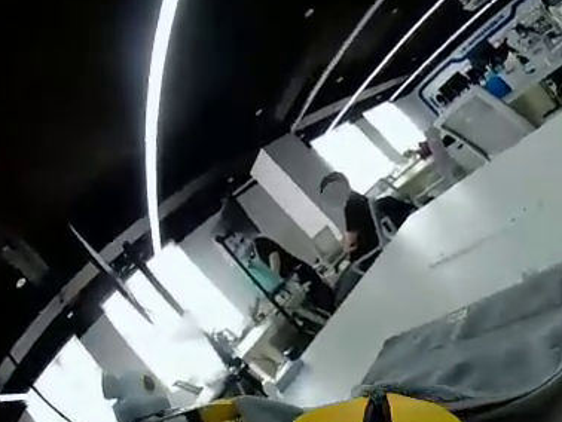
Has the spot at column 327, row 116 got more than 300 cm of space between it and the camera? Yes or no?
yes
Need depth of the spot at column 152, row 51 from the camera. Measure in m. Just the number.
1.777
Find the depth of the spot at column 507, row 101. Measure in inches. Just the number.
83.8
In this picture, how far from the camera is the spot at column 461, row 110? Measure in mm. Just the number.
1101
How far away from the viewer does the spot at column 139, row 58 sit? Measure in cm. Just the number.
228.8
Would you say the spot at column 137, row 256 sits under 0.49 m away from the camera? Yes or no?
no
